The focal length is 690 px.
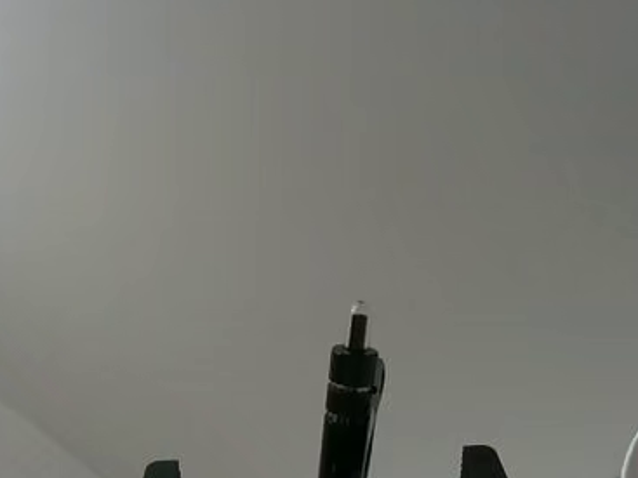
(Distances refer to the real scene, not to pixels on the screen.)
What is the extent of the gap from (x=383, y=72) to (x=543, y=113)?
0.283ft

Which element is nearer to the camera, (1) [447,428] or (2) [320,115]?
(2) [320,115]

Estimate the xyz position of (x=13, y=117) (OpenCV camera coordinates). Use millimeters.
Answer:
(-227, -90, 506)

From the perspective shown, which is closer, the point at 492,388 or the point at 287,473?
the point at 492,388

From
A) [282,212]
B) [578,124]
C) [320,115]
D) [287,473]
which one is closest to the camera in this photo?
[578,124]

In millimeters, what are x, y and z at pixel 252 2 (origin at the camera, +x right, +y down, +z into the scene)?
(-36, -129, 378)

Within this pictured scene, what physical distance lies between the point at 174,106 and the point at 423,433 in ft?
1.047

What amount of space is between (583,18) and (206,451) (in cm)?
56.1

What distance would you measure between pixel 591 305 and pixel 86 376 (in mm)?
515

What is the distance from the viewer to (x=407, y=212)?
16.74 inches

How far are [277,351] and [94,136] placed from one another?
219 millimetres

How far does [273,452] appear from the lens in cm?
65.4

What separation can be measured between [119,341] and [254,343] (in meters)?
0.156

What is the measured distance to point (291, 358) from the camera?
556 mm

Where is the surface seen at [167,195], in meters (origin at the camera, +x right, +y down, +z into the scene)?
(-0.109, -0.031, 0.494)

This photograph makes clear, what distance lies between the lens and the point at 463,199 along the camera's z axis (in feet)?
1.326

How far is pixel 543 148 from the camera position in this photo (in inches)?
14.42

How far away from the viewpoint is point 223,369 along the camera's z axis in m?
0.599

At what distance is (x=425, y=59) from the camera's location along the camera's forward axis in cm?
36.2

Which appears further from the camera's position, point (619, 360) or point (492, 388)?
point (492, 388)

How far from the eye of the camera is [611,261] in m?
0.391

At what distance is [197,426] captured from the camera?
68.2 centimetres

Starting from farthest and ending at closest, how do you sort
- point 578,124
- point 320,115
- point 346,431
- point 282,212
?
1. point 282,212
2. point 320,115
3. point 578,124
4. point 346,431
